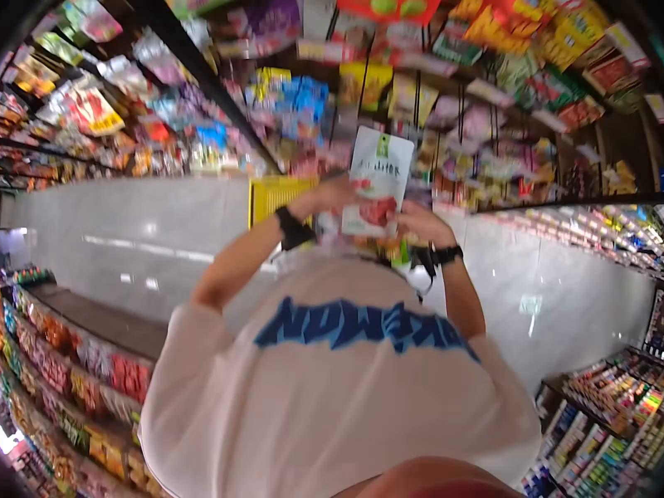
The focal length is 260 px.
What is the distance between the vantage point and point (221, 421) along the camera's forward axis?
0.485ft

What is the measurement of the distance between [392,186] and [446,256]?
186mm

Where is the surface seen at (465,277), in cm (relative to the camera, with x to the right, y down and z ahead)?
(27.1, 5.6, 46.8)

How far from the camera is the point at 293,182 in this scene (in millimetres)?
1364

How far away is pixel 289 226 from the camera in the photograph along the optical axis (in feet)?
1.466

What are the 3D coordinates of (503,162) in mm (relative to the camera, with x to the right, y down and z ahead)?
(640, -335, 760)

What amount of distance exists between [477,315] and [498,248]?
1.579m

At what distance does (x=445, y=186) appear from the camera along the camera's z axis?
54.29 inches

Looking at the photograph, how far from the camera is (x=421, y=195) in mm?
1050

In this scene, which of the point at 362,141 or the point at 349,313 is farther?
the point at 362,141

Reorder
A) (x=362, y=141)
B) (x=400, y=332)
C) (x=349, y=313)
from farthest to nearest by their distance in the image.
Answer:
(x=362, y=141) > (x=349, y=313) > (x=400, y=332)

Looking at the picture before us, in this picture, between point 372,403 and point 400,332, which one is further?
point 400,332

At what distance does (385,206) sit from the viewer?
1.673ft

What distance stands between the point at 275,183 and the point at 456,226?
1230 mm

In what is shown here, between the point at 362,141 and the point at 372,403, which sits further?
the point at 362,141

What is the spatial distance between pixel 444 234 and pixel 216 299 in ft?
1.446

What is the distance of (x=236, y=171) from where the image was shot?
53.78 inches

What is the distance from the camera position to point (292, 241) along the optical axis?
468 millimetres

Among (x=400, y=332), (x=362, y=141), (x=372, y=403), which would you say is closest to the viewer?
(x=372, y=403)

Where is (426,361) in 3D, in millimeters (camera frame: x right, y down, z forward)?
(85, 101, 203)

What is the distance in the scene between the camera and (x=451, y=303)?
18.81 inches

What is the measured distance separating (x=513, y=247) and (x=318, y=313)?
195.7 cm

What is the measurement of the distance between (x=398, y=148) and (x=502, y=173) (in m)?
0.673
